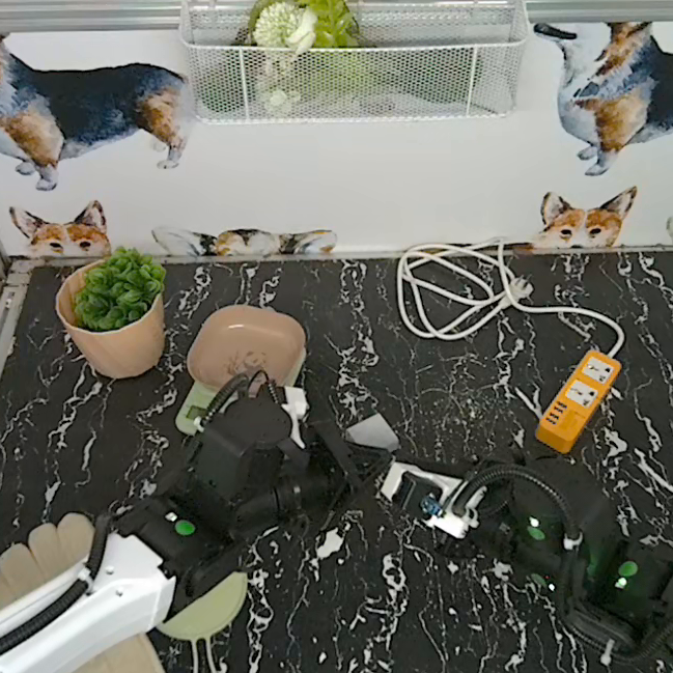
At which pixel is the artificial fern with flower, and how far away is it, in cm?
(306, 20), 83.2 cm
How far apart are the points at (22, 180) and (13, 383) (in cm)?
30.0
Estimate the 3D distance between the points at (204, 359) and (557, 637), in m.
0.558
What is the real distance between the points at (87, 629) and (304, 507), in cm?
22.6
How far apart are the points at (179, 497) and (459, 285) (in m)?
0.678
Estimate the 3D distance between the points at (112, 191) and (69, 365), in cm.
27.2
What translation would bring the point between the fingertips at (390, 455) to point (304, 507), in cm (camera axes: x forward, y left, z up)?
-9.4, 8.3, -3.0
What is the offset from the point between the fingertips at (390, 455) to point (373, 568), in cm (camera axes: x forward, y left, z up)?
13.3, 1.0, -15.6
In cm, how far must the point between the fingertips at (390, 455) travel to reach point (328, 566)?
21.7
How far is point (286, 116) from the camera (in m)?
0.934
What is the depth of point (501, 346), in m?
1.129
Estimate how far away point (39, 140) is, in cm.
110.3
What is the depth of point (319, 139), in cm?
111.8
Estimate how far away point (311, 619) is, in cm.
87.7
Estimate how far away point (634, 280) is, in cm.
120.7
